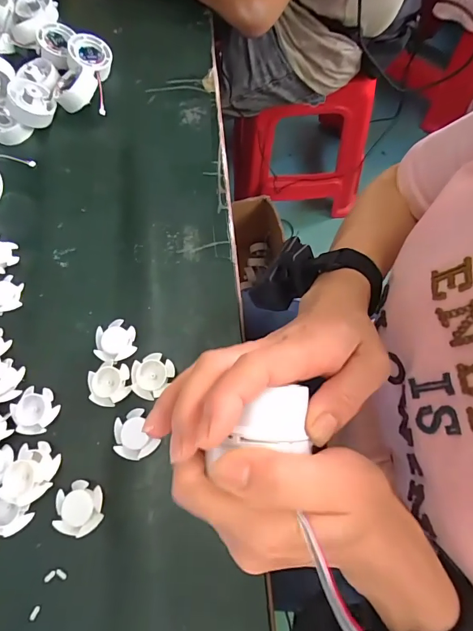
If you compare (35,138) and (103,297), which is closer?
(103,297)

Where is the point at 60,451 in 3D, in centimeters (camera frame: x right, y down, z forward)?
(-16.0, 12.1, 35.7)

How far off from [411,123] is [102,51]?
107.2cm

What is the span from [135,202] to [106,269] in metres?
0.084

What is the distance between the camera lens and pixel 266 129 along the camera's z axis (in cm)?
91.8

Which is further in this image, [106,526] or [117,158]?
[117,158]

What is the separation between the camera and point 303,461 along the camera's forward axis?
179mm

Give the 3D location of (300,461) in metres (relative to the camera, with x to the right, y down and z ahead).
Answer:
(0.028, 0.063, 0.179)

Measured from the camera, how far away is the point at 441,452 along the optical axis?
0.232 m

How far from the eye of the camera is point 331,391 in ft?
0.687

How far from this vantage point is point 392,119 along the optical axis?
104.3 centimetres

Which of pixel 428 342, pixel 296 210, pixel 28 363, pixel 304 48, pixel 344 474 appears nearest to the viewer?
pixel 344 474

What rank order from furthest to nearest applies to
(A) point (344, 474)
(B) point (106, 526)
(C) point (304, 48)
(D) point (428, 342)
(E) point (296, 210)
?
(E) point (296, 210), (C) point (304, 48), (B) point (106, 526), (D) point (428, 342), (A) point (344, 474)

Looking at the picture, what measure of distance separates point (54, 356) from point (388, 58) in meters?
0.857

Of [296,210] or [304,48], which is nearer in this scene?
[304,48]

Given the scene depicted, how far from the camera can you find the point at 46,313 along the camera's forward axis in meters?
0.400

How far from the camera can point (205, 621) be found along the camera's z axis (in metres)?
0.313

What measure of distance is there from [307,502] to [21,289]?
36.4 centimetres

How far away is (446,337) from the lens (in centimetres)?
23.8

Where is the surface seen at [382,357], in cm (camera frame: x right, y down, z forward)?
(7.9, 2.2, 22.1)

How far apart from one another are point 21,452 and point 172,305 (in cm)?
18.8

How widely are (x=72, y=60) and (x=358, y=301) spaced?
46.9 centimetres

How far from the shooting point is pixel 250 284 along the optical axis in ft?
3.699
